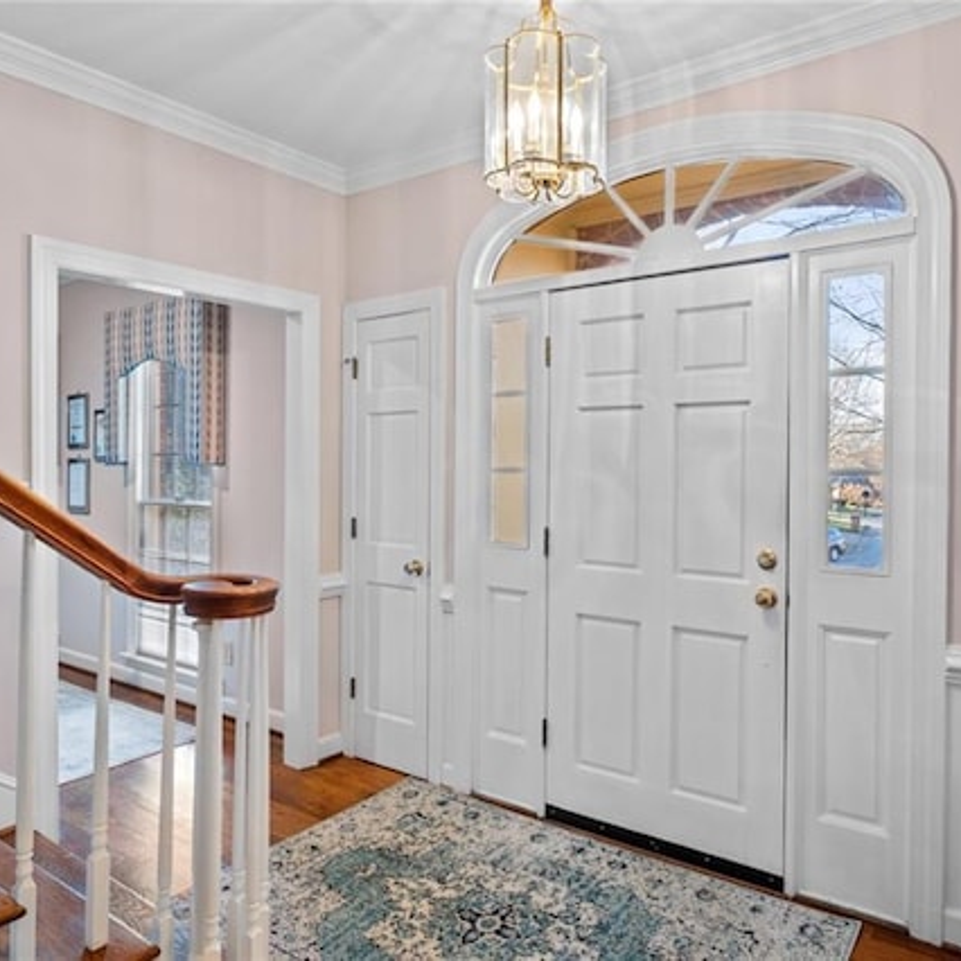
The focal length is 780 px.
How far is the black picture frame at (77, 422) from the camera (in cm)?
529.7
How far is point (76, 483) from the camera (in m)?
5.320
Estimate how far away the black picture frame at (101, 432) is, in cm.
513.7
